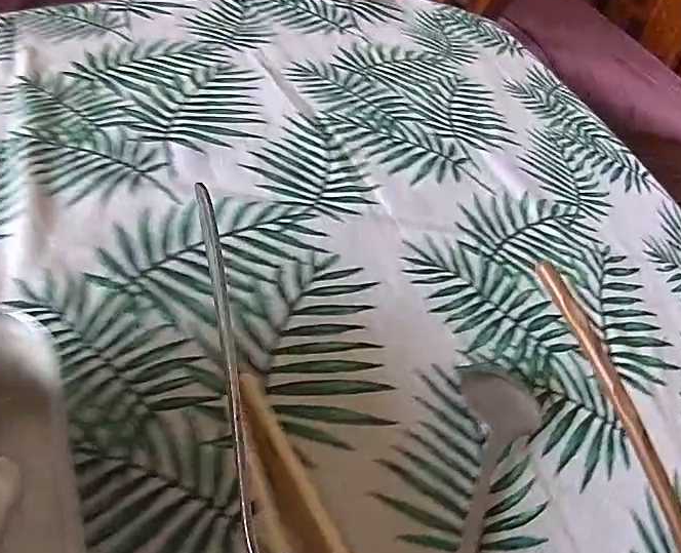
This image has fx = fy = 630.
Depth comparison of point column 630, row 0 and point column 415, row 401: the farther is point column 630, row 0.
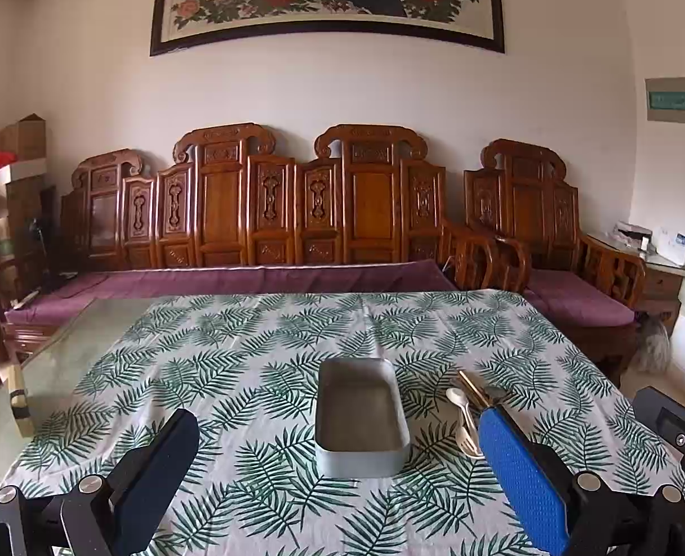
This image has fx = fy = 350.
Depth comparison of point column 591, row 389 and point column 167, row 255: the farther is point column 167, row 255.
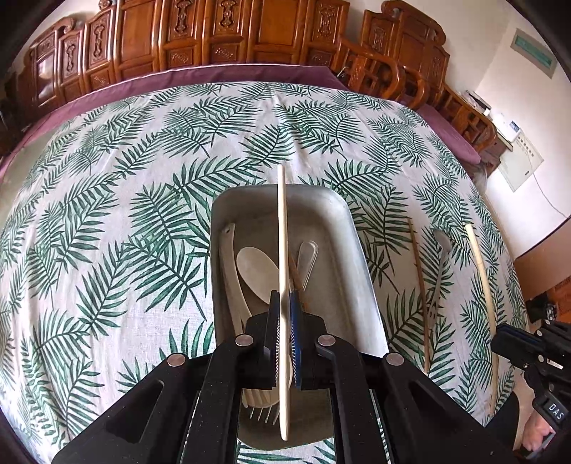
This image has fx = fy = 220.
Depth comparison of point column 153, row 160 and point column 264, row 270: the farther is point column 153, row 160.
